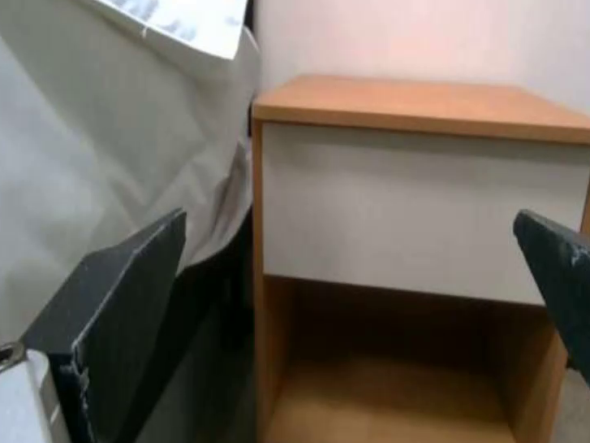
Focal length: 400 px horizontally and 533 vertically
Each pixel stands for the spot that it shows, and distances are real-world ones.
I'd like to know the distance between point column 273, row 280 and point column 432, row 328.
15.5 inches
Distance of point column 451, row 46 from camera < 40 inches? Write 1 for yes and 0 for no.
1
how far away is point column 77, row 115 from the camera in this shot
8.7 inches
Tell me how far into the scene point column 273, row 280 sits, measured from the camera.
22.1 inches
